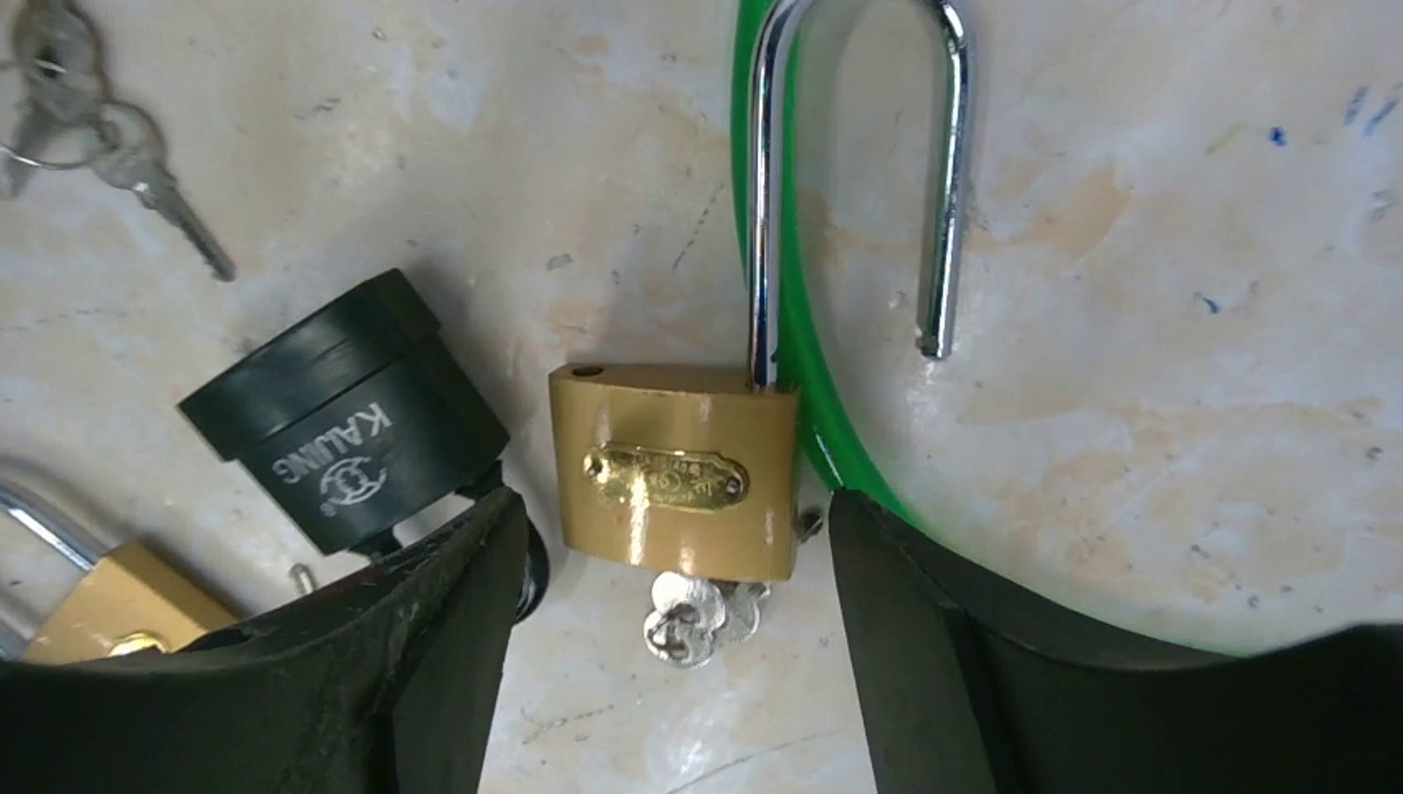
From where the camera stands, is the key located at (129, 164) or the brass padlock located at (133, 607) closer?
The key
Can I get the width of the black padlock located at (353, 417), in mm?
52 mm
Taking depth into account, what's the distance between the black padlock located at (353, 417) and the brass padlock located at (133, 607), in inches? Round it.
4 in
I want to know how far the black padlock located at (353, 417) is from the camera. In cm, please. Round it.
15 cm
